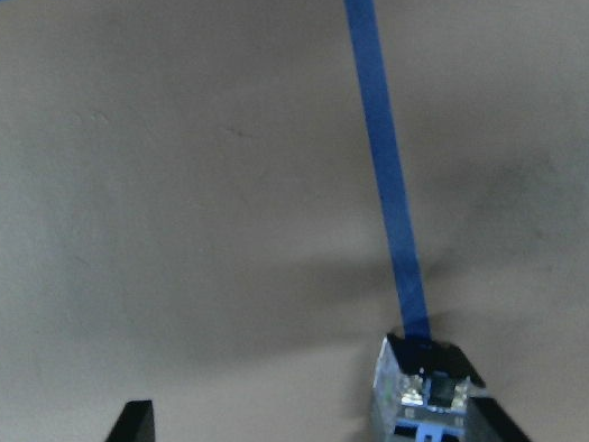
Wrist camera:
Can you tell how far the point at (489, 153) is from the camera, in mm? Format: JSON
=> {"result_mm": 196}
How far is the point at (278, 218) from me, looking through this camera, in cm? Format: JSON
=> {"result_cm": 20.0}
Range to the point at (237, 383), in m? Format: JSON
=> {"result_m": 0.215}
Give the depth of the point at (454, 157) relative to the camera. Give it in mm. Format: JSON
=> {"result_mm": 196}
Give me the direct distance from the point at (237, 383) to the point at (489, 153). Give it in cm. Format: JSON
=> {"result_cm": 13.5}
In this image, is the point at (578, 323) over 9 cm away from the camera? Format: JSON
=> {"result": true}
